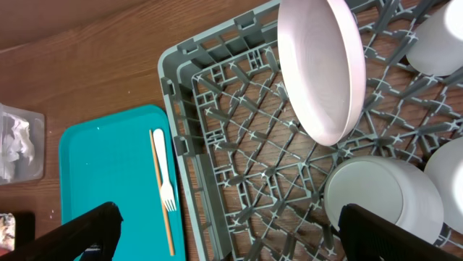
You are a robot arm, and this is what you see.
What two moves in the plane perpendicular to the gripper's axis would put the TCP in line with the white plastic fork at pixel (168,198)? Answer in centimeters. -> 12 cm to the left / 23 cm down
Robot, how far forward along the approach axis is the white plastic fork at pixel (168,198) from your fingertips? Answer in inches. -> About 11 in
